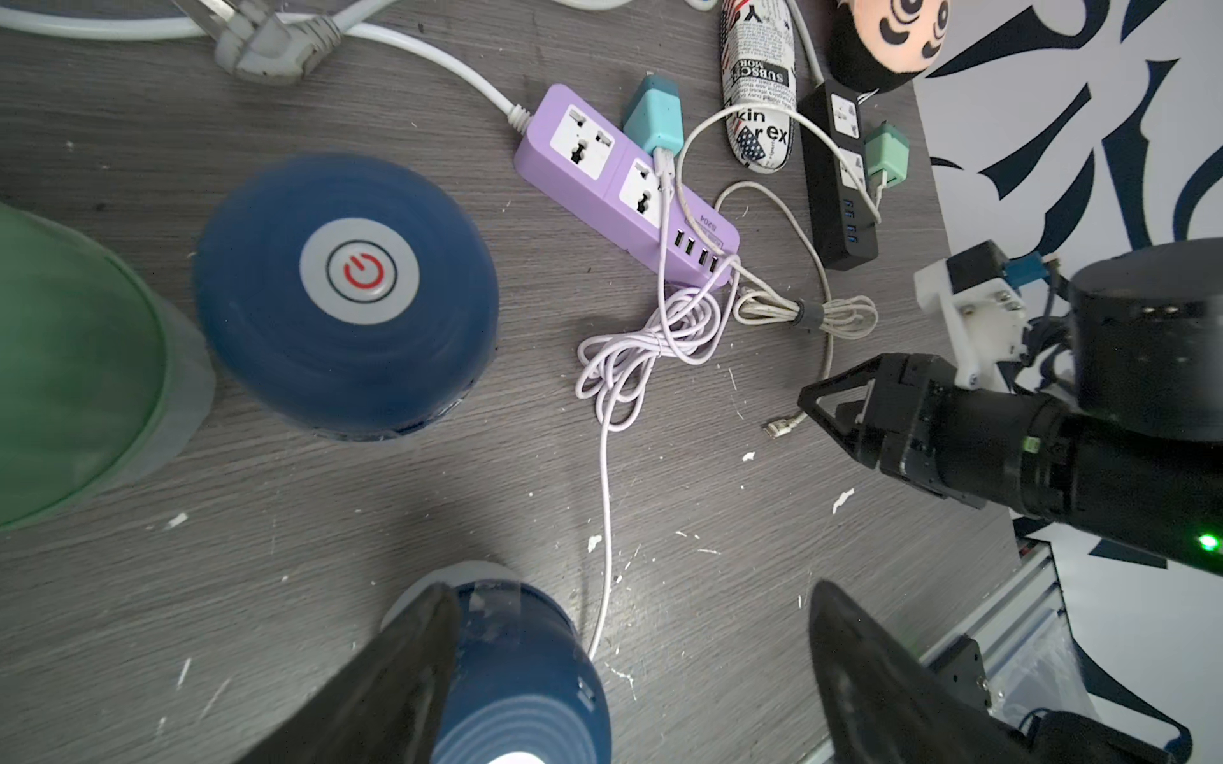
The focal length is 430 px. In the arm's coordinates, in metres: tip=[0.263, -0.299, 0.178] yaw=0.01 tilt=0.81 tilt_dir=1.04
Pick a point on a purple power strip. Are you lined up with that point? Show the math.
Purple power strip: pixel (579, 160)
Going straight down, the gripper lands at: (481, 521)
Gap right in the image ≈ 0.039 m
Gap up in the image ≈ 0.198 m
Image right, in the arm's axes = (cos(yaw), sin(yaw)) = (cos(0.01), sin(0.01)) = (1.000, 0.010)
Image up, in the arm's axes = (-sin(yaw), cos(yaw)) = (-0.010, 1.000)
Move = gap right × image right + gap up × image up = 0.039 × (1.000, 0.010) + 0.198 × (-0.010, 1.000) = (0.037, 0.198) m
New position = tip + move = (0.263, -0.299) + (0.037, 0.198) = (0.300, -0.101) m
Distance to move = √(0.037² + 0.198²) = 0.201 m
Lined up (within 0.02 m)? 0.201 ≥ 0.02, so no
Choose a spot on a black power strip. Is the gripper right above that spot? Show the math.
Black power strip: pixel (843, 224)
Going straight down, the gripper lands at: (481, 521)
Gap right in the image ≈ 0.285 m
Gap up in the image ≈ 0.220 m
Image right, in the arm's axes = (cos(yaw), sin(yaw)) = (cos(0.01), sin(0.01)) = (1.000, 0.010)
Image up, in the arm's axes = (-sin(yaw), cos(yaw)) = (-0.010, 1.000)
Move = gap right × image right + gap up × image up = 0.285 × (1.000, 0.010) + 0.220 × (-0.010, 1.000) = (0.283, 0.223) m
New position = tip + move = (0.263, -0.299) + (0.283, 0.223) = (0.546, -0.076) m
Distance to move = √(0.283² + 0.223²) = 0.360 m
Lined up (within 0.02 m)? 0.360 ≥ 0.02, so no
